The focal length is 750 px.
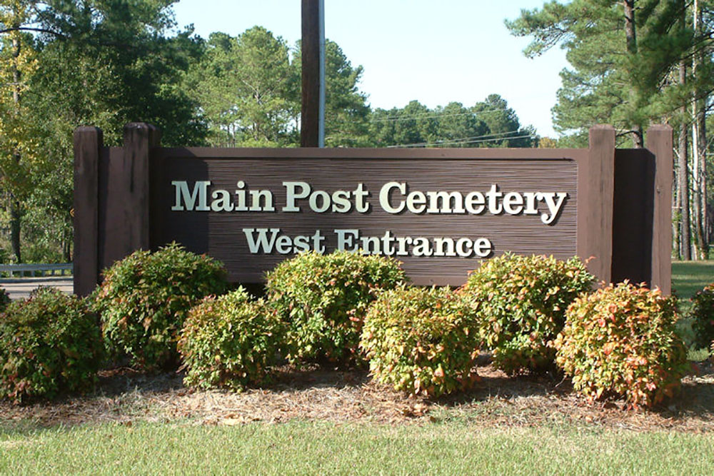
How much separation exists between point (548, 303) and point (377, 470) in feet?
8.38

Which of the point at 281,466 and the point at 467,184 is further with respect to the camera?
the point at 467,184

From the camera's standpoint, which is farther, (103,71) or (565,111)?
(565,111)

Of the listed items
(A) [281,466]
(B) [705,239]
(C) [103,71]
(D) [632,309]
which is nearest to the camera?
(A) [281,466]

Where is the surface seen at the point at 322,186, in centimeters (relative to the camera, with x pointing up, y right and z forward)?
(53, -36, 771)

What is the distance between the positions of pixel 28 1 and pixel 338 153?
23.4m

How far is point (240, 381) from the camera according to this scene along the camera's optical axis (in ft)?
20.2

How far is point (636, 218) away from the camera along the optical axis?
7.39 m

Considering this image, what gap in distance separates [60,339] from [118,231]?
1982 mm

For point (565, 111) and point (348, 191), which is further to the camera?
point (565, 111)

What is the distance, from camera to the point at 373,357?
622cm

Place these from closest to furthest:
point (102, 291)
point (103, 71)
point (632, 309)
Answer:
point (632, 309) → point (102, 291) → point (103, 71)

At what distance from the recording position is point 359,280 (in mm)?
6660

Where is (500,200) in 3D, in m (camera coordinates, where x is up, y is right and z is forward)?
(0.38, 1.44, 7.50)

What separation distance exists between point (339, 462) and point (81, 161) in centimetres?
479

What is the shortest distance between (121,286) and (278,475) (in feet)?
9.98

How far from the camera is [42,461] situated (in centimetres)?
465

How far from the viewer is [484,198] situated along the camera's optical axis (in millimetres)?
7512

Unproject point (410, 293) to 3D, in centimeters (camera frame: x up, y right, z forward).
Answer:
(-45, 44, 612)

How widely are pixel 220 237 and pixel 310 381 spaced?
2072 millimetres

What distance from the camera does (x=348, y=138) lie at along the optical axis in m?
61.7

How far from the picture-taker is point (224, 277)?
23.4 ft

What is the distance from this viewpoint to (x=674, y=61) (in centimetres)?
1859
